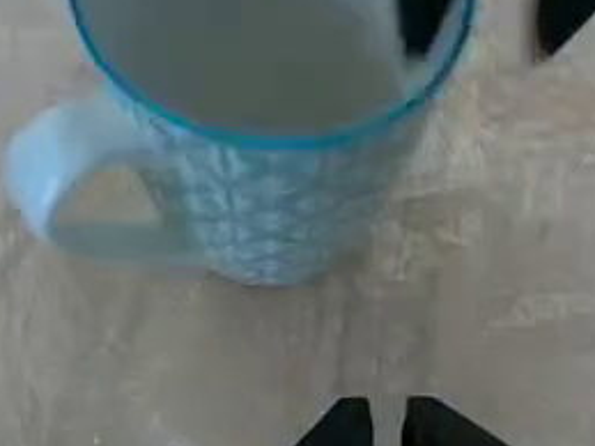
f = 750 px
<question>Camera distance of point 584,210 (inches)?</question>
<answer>10.8 inches</answer>
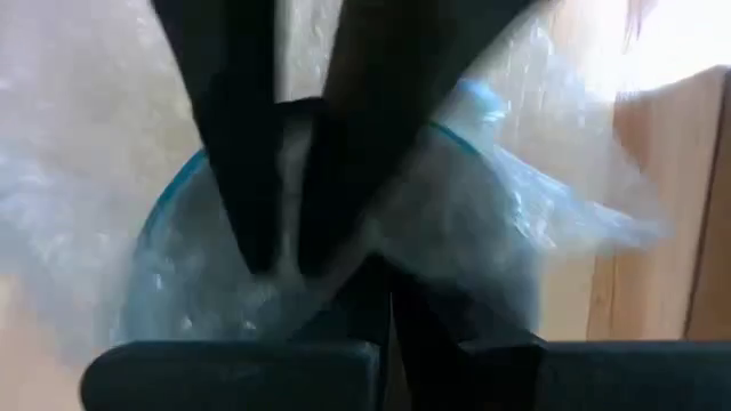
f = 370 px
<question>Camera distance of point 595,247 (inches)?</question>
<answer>7.1 inches</answer>
